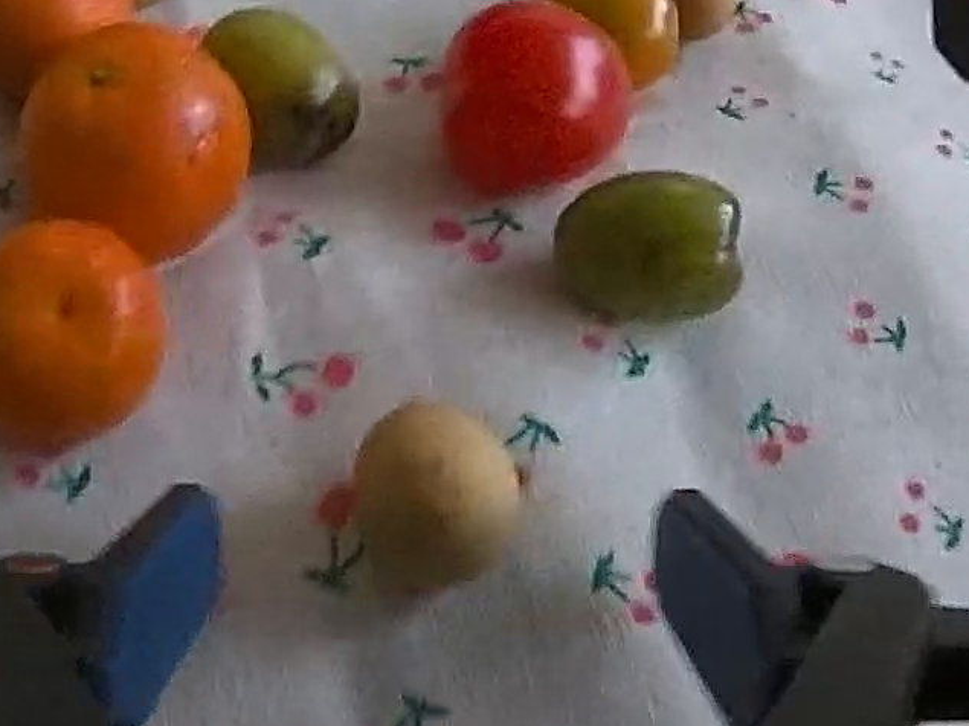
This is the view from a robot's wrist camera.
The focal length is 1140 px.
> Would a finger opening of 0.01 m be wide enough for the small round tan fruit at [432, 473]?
No.
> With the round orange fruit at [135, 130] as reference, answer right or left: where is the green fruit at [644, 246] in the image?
right
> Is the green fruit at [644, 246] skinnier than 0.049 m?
Yes.
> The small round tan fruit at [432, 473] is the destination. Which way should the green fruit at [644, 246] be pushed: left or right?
left
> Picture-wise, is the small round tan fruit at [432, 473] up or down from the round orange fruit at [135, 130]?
down
